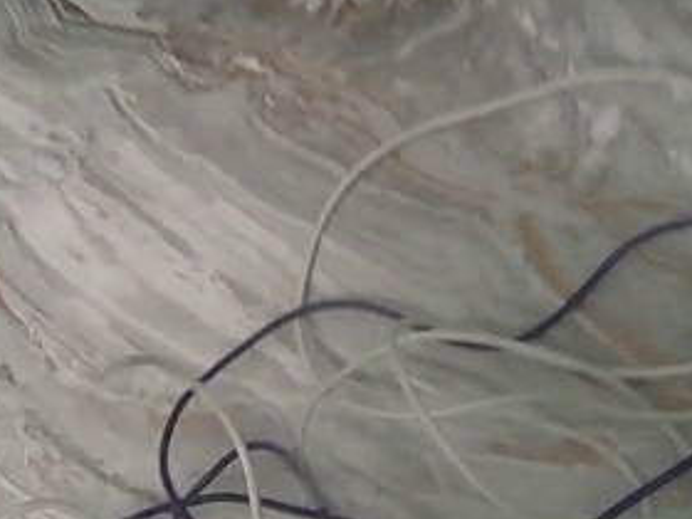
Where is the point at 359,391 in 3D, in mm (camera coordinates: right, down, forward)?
(2, 28, 212)

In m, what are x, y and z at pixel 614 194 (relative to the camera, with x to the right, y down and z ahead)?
(0.056, -0.014, 0.215)

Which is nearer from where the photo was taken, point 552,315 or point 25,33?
point 552,315

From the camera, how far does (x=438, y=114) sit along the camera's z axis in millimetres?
228

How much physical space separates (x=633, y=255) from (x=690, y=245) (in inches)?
0.43

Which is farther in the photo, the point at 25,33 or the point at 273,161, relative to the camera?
the point at 25,33

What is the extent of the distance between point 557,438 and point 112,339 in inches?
3.97

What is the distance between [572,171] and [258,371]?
0.265ft

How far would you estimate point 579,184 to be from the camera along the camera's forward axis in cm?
21.7

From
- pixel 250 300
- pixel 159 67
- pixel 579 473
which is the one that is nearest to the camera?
pixel 579 473

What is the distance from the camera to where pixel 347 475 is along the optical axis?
8.15 inches

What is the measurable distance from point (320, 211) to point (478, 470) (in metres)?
0.067

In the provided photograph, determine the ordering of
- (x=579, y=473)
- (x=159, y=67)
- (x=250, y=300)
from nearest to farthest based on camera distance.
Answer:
(x=579, y=473) < (x=250, y=300) < (x=159, y=67)

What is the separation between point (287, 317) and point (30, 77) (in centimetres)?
10.1

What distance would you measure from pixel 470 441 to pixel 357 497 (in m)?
0.026

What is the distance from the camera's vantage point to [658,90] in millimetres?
220

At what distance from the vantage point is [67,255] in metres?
0.235

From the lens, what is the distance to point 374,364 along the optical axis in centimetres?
21.3

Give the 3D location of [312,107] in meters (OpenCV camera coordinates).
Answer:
(-0.008, -0.037, 0.234)

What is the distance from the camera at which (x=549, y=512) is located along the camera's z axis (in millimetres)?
198

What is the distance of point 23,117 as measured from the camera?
24.9 cm

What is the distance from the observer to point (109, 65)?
0.249m
